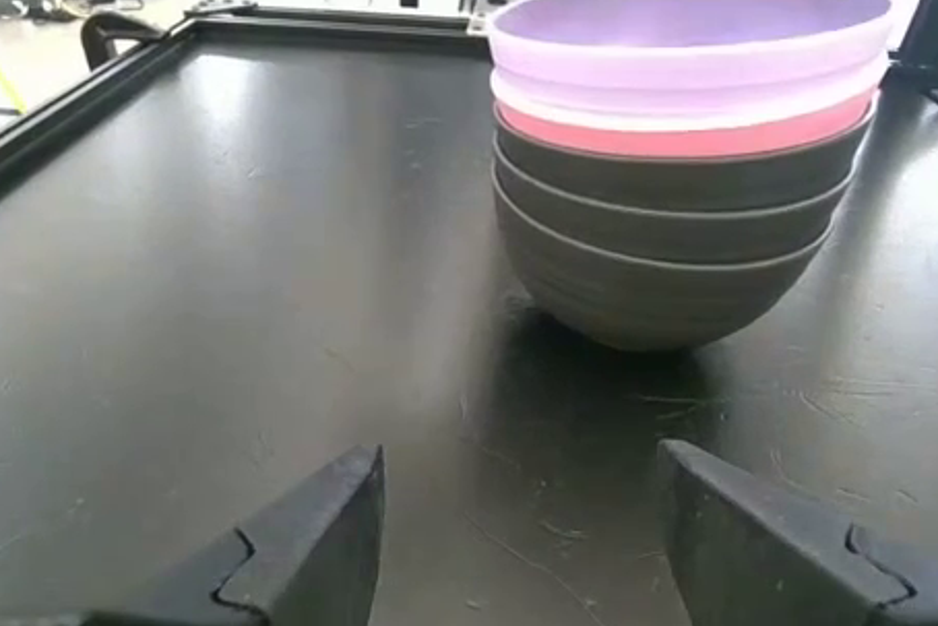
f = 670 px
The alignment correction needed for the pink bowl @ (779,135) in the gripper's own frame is 0.098 meters to the right and 0.050 meters up.
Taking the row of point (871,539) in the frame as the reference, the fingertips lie above it.
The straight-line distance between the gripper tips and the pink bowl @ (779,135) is 0.181 meters.
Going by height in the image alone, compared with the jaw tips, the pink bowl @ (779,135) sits higher.
